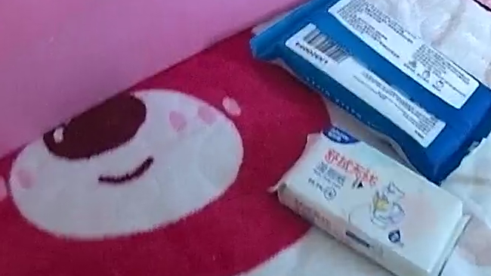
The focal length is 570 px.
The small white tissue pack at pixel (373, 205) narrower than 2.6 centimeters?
no

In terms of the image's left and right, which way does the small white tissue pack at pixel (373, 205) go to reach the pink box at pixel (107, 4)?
left

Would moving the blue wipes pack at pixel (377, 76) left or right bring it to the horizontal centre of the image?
left

